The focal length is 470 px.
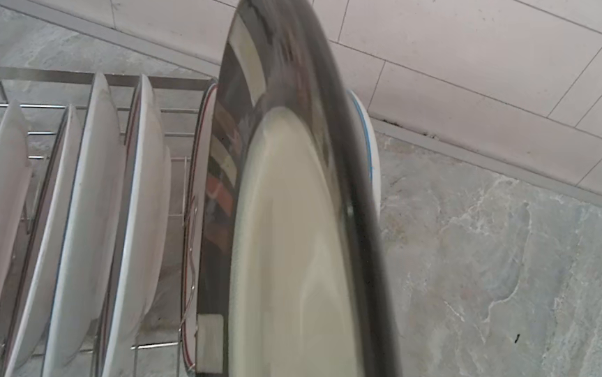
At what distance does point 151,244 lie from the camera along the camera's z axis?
0.29 m

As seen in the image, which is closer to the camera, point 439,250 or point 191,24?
point 439,250

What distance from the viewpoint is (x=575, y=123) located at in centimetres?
53.7

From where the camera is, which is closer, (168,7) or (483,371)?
(483,371)

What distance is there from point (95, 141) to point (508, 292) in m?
0.42

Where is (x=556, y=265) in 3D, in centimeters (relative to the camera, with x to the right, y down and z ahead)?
(30.1, 8.6, 51.8)

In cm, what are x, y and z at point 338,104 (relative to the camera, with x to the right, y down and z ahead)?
(0.8, -1.5, 9.1)

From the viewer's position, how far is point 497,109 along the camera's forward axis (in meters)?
0.56

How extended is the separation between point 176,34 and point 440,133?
0.36m

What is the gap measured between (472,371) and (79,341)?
33.9cm

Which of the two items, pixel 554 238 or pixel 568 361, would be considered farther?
pixel 554 238

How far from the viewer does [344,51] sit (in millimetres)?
558

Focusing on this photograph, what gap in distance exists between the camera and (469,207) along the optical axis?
0.54 m

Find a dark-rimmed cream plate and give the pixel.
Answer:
(299,289)

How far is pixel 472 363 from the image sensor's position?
450 mm

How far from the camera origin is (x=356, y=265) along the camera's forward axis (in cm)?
8.1

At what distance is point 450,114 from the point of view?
1.921 feet

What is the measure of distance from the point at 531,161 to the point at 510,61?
167mm
